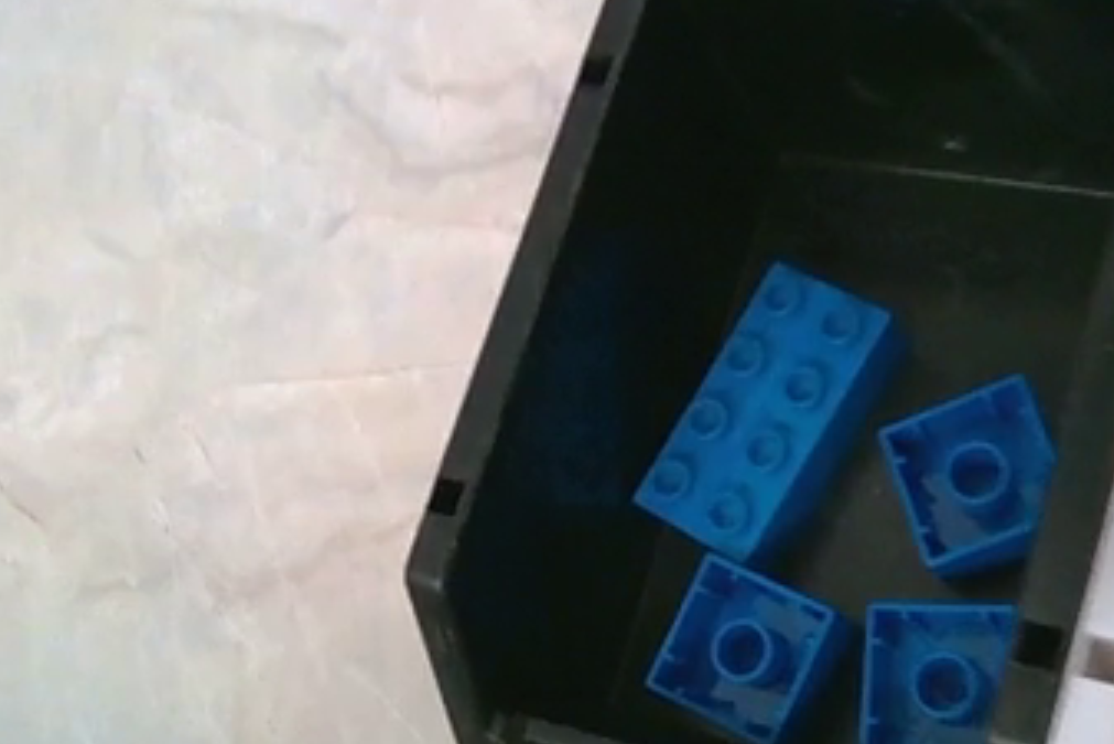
> Comparing the blue brick at (771, 424) with the black bin at (940, 127), which is smaller in real life?
blue brick
> Judging by the photo, is the black bin at (940, 127) more to the left or more to the right than the blue brick at (771, 424)?
right
> Does the blue brick at (771, 424) need to move down or up in the image so that it reaches the black bin at (940, 127)?
up
